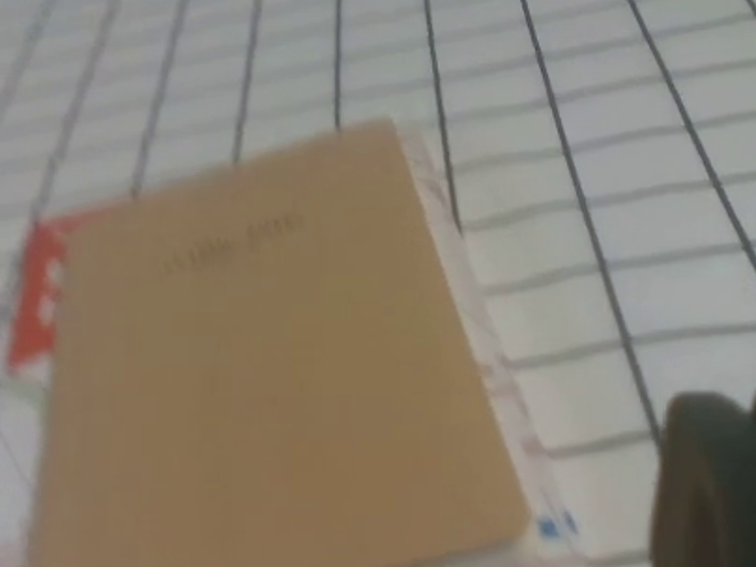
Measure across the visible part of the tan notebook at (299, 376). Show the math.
Physical span ≈ 13.6 cm
Endpoints: (46, 454), (461, 328)
Span in the image = √((461 - 46)² + (454 - 328)²) = 434 px
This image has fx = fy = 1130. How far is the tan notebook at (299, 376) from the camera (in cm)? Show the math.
Distance from the camera = focal length · physical span / span in the image = 1130 · 13.6 / 434 = 35.4 cm
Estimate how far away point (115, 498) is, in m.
0.332
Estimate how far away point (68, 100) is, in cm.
61.0
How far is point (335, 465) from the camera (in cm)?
31.3
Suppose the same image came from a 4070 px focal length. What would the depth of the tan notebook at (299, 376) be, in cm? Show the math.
Distance from the camera = focal length · physical span / span in the image = 4070 · 13.6 / 434 = 127.5 cm
